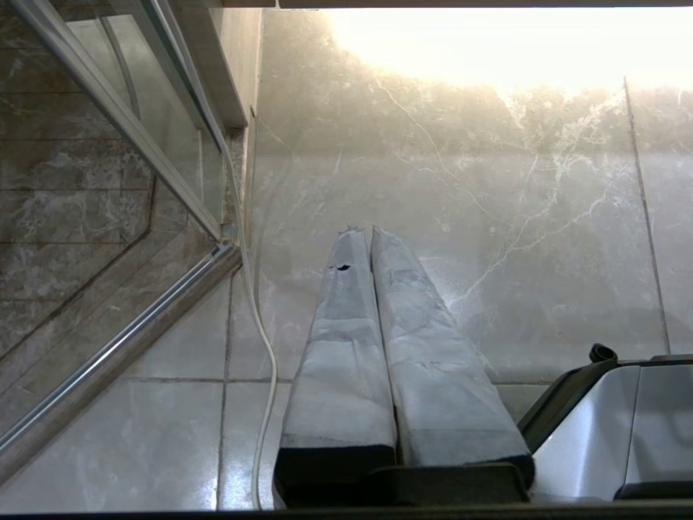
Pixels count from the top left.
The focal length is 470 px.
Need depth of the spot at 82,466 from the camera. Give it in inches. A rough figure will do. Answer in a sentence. Its depth is about 20 inches.
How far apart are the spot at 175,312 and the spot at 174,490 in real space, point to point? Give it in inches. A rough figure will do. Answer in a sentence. It comes to 8 inches.
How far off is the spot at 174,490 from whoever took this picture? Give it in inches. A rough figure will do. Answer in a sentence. The camera is 20 inches from the spot at 174,490.
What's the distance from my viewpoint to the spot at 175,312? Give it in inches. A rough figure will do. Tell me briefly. 21 inches.
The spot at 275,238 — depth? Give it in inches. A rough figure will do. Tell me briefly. Roughly 23 inches from the viewpoint.
